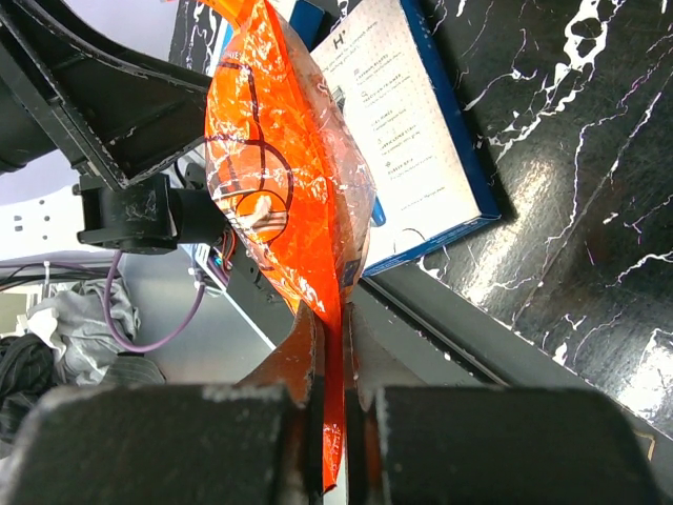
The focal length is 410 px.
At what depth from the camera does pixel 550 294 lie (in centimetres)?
25.6

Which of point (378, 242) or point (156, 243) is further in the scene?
point (156, 243)

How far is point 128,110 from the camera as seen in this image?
0.213 m

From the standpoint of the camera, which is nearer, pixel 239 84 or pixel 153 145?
pixel 239 84

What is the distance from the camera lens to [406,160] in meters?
0.282

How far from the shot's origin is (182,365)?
1.929ft

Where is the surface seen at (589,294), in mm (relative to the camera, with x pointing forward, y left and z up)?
(241, -147, -22)

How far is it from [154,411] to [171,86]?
0.227 meters

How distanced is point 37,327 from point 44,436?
74.6 centimetres

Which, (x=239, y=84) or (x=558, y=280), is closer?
(x=239, y=84)

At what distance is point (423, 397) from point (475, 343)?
0.919ft

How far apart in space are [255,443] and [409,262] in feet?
0.984

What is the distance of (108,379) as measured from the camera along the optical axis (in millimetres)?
623

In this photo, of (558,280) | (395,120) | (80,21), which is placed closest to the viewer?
(80,21)

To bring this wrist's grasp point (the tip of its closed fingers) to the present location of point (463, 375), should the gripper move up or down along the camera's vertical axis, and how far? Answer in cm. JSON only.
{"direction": "down", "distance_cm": 6.6}

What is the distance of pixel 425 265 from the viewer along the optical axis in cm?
31.6

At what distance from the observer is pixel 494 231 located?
278 millimetres

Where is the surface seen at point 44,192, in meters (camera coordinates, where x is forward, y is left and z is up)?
(0.636, 0.462, 0.101)

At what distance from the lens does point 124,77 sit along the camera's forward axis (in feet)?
0.676

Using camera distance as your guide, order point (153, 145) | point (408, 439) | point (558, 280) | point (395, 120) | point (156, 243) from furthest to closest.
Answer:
point (156, 243), point (395, 120), point (558, 280), point (153, 145), point (408, 439)

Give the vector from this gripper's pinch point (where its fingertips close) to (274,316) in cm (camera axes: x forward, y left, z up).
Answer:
(28.5, 6.7, -4.3)

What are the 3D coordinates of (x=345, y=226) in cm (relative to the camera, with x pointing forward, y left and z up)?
(12.5, -0.1, 0.9)

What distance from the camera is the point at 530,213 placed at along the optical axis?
26.2 centimetres

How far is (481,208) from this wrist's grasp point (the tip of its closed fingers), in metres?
0.145

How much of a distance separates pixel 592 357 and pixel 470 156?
0.144 metres

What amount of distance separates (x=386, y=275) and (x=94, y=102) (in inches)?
9.28

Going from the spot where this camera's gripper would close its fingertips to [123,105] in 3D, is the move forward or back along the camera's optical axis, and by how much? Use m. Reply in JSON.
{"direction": "forward", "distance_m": 0.061}
